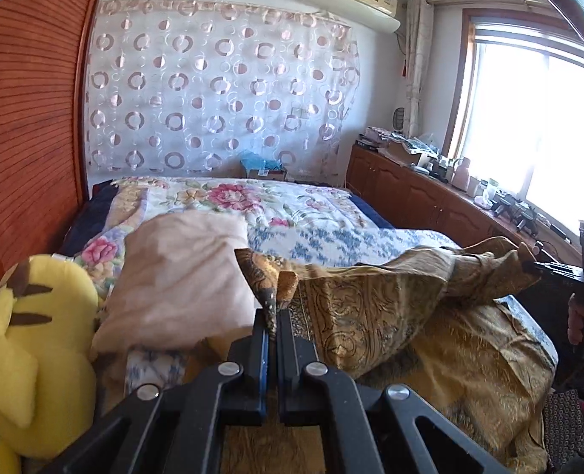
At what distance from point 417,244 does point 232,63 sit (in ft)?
5.978

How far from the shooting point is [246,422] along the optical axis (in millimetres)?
58

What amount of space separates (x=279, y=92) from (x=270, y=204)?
1151 millimetres

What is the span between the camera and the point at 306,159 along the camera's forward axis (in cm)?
216.5

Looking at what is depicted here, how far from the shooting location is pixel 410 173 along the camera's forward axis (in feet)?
5.549

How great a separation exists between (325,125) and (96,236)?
192.1 cm

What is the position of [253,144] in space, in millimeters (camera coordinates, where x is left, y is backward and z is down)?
(300, -1981, -742)

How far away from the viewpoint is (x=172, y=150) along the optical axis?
1.762 m

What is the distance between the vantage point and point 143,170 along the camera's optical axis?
5.732 ft

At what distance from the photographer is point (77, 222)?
0.674m

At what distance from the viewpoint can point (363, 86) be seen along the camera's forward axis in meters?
2.002

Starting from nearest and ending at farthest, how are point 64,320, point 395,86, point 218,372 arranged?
1. point 218,372
2. point 64,320
3. point 395,86

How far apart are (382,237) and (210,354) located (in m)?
0.415

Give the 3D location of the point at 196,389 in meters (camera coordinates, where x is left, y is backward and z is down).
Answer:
(0.026, -0.061, 0.043)

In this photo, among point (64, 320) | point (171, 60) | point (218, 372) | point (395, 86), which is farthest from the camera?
point (395, 86)

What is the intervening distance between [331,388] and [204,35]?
210.7 cm

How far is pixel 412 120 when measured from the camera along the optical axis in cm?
190.6

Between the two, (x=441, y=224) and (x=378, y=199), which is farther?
(x=378, y=199)

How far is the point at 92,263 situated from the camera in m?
0.507

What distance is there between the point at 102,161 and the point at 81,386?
194.9 cm

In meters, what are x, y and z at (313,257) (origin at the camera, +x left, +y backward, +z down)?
(-0.033, -0.400, 0.031)

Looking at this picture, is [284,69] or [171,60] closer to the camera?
[171,60]
